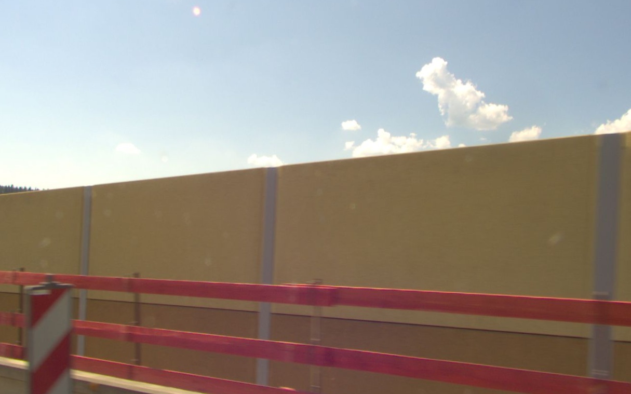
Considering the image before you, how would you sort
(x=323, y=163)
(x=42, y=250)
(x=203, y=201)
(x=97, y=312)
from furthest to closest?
(x=42, y=250)
(x=97, y=312)
(x=203, y=201)
(x=323, y=163)

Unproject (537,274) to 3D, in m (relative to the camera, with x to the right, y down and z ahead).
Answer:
(2.91, 1.00, 6.91)

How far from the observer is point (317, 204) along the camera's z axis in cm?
853

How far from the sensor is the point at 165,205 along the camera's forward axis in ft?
33.2

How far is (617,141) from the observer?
6.66 metres

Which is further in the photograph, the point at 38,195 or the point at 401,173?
the point at 38,195

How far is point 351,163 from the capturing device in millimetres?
8307

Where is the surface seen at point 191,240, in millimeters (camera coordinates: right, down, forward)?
(-2434, 804, 9755)

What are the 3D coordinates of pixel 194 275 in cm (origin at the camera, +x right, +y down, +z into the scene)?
(-235, 145, 966)

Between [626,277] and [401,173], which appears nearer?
[626,277]

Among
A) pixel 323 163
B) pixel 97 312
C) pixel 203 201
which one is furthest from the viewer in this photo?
pixel 97 312

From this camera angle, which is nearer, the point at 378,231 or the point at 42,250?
the point at 378,231

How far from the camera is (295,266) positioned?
8618 mm

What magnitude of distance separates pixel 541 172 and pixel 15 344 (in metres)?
12.4

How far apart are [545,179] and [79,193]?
31.4 feet

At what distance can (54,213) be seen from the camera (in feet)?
39.0

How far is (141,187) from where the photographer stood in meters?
10.6

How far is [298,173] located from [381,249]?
6.34 feet

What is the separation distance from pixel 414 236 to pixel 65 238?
8.37m

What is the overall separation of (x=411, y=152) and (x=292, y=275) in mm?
2772

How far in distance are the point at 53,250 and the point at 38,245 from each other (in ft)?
2.06

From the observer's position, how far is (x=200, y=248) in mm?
9634

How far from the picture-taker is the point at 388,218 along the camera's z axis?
26.0 ft
